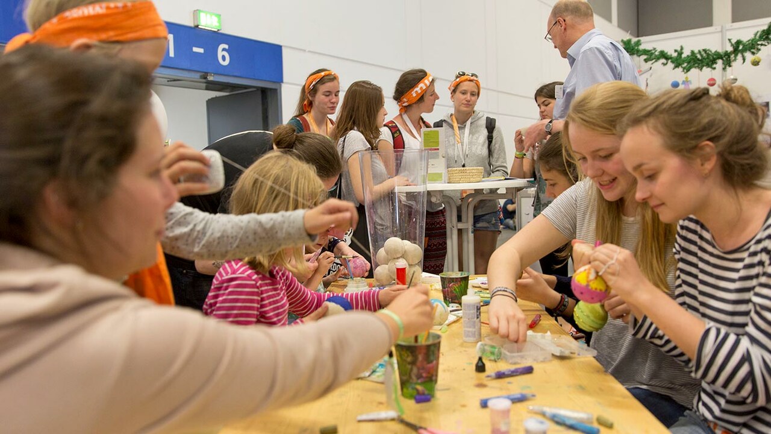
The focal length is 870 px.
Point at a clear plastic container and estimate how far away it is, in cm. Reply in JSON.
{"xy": [561, 345], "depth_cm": 188.9}
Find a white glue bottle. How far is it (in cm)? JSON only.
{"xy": [472, 316], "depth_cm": 197.9}
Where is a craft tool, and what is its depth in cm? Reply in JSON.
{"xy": [563, 412], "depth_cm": 151.6}
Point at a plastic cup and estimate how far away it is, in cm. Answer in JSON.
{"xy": [418, 364], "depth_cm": 160.8}
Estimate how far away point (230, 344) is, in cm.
117.7
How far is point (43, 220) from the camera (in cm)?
116.6
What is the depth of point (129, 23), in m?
1.583
